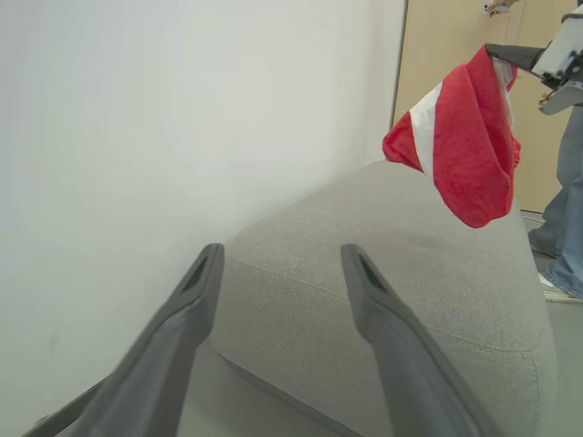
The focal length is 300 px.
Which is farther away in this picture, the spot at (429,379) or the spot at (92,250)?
The spot at (92,250)

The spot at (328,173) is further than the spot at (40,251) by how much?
81 cm

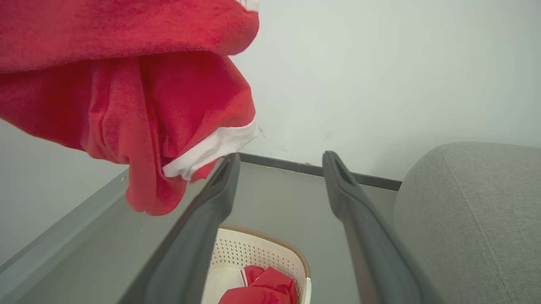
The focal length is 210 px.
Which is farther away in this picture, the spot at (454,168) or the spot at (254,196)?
The spot at (254,196)

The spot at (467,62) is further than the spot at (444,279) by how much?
21 cm

